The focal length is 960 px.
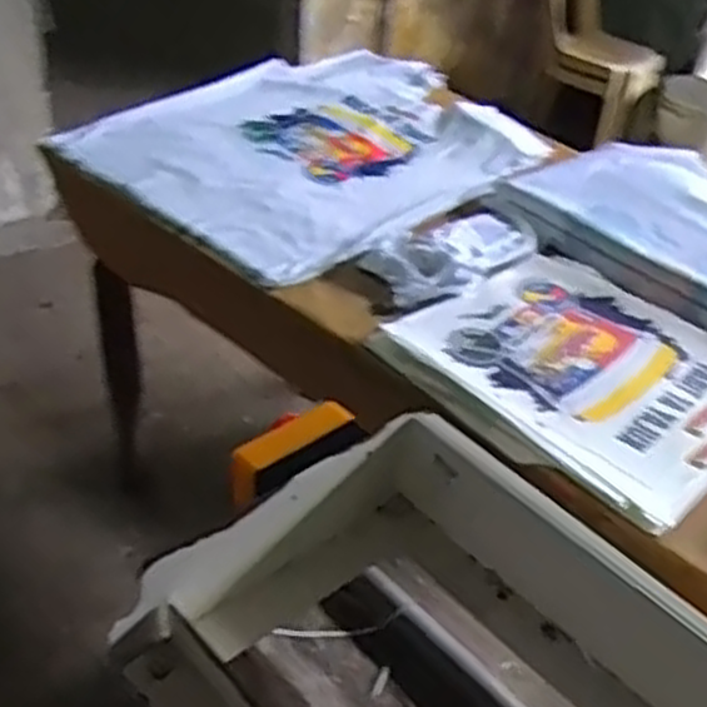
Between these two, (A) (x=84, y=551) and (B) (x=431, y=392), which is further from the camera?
(A) (x=84, y=551)

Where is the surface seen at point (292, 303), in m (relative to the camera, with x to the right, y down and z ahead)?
(-0.078, -0.065, 1.243)

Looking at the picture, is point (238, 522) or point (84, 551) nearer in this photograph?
point (238, 522)

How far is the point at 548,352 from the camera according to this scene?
1190 millimetres

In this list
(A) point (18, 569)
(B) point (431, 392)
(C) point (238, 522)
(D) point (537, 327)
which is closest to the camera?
(C) point (238, 522)

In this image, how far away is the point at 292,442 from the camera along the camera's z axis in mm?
828

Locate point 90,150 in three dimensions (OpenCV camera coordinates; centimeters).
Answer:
(-41.2, -31.9, 153.4)

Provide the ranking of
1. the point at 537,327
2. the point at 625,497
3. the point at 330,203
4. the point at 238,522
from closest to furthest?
the point at 238,522
the point at 625,497
the point at 537,327
the point at 330,203

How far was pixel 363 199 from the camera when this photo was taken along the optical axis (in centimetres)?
145.1

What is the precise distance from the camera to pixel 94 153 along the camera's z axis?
5.051 feet

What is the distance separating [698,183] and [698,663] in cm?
91.8

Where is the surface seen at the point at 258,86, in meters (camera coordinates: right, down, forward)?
(-0.167, -0.472, 1.712)

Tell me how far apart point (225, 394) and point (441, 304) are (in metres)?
1.030

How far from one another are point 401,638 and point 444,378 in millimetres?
766

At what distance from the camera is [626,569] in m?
0.868

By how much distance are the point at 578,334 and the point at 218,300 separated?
50.4cm

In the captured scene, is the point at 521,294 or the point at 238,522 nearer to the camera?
the point at 238,522

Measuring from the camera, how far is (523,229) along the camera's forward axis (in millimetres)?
1402

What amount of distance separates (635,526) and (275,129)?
0.927 metres

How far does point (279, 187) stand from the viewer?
4.766 ft

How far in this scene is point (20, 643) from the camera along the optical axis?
1693 mm

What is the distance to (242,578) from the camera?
2.600ft

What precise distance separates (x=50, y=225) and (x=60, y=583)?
48.26 inches
